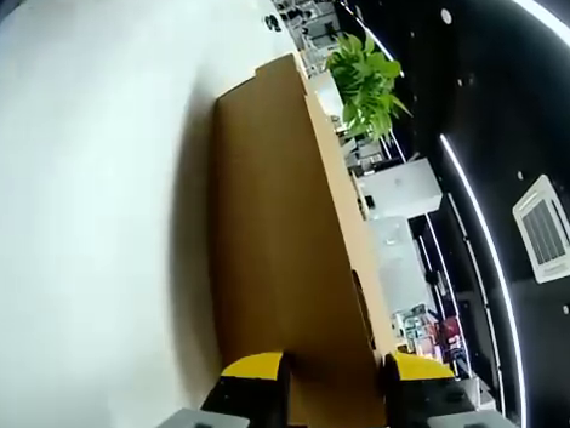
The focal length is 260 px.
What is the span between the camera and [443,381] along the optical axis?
6.3cm

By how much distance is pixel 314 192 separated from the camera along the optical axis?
0.131 m

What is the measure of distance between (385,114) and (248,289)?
0.768 m

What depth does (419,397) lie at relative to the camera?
0.189 feet

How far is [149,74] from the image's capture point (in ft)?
0.536

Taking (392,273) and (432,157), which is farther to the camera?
(432,157)

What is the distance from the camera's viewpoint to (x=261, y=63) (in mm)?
492

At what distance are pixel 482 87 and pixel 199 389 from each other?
11.418ft

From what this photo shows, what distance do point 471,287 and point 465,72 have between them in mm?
3924

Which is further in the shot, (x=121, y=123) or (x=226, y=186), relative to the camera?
(x=226, y=186)

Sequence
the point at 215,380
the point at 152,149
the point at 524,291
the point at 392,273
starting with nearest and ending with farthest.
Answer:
the point at 215,380 < the point at 152,149 < the point at 392,273 < the point at 524,291

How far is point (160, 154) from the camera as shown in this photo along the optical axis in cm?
16.2

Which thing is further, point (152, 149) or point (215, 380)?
point (152, 149)

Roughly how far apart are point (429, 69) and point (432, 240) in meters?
3.474

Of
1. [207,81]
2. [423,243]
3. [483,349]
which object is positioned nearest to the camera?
[207,81]

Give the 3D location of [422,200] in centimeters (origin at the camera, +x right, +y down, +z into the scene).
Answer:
(278.8, -32.4, 470.4)

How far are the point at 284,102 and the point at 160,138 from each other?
93 millimetres

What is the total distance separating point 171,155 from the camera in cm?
17.2

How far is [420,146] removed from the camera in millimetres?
4378

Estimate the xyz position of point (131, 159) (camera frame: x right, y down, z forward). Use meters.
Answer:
(-0.095, -0.035, 0.135)

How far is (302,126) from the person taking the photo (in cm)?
15.5

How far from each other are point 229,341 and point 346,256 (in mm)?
84

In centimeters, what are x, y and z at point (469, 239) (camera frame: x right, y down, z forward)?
(324.9, 38.8, 366.6)
